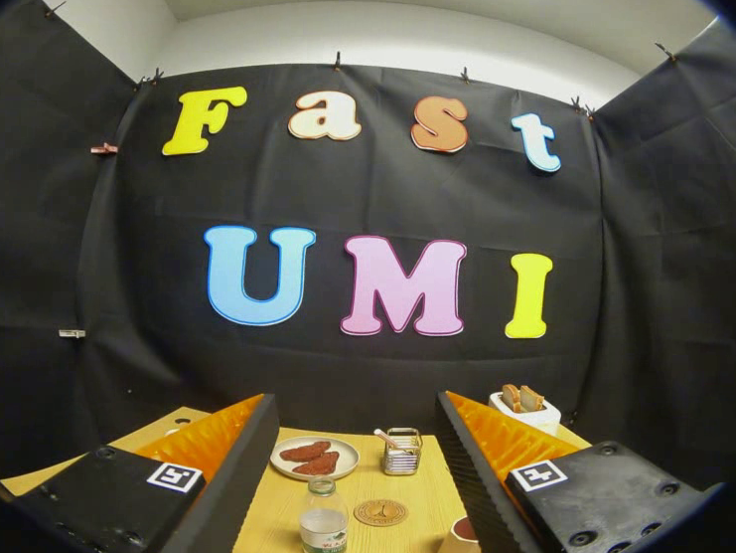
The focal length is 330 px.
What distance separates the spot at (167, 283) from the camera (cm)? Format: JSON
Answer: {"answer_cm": 82.1}
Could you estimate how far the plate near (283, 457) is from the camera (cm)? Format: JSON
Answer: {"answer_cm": 61.0}
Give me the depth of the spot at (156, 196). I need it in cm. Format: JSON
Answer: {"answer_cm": 84.3}
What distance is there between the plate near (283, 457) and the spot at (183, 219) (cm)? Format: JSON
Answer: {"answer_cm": 78.8}
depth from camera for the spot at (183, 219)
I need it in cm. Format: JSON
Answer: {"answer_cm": 84.5}
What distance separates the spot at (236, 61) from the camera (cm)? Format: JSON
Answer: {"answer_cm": 97.8}
